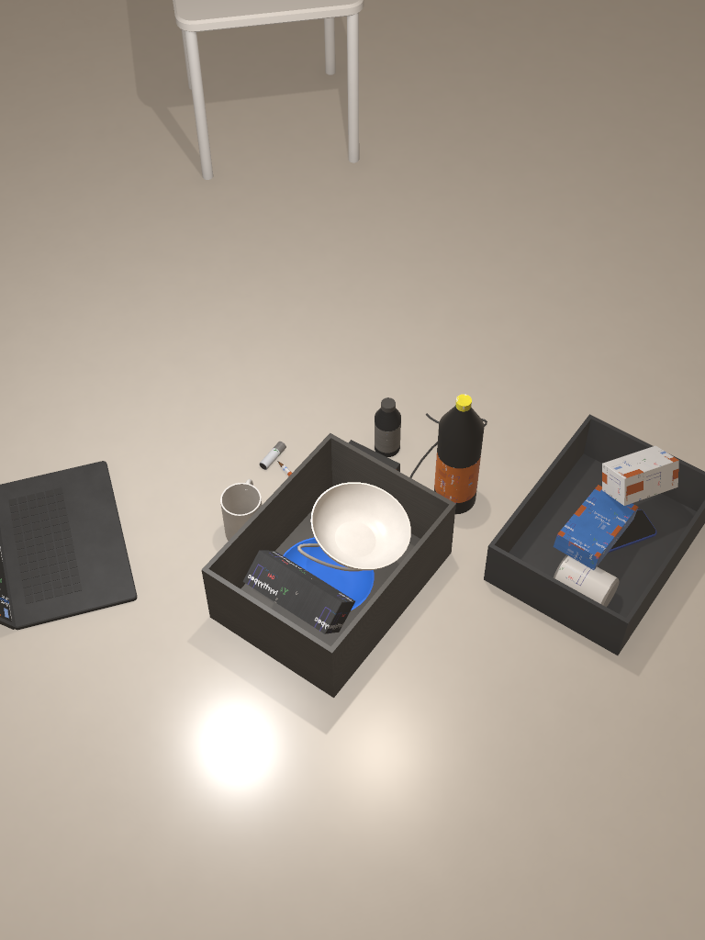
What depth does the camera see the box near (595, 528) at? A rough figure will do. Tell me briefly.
Close to 251 centimetres.
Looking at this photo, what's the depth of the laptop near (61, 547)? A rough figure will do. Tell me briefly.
Looks like 261 centimetres.
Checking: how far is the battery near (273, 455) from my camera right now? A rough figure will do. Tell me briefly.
Around 274 centimetres.
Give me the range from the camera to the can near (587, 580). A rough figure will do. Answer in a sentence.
It's 248 centimetres away.
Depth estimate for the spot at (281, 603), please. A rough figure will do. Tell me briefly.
234 centimetres.
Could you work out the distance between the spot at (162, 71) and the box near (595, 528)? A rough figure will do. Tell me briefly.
Looks like 191 centimetres.
